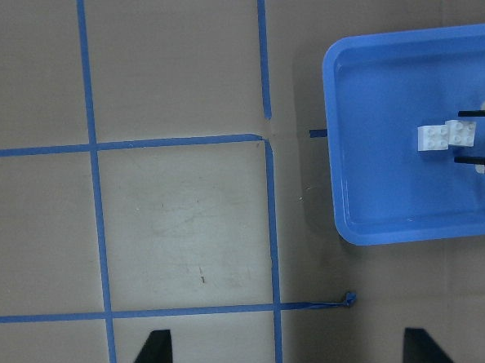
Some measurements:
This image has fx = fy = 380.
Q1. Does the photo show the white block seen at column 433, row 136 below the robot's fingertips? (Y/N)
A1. N

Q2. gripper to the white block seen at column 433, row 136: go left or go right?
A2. right

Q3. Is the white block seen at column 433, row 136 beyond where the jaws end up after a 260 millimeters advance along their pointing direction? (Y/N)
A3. Y

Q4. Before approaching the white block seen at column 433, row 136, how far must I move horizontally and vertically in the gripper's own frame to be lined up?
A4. 213 millimeters to the right; 101 millimeters up

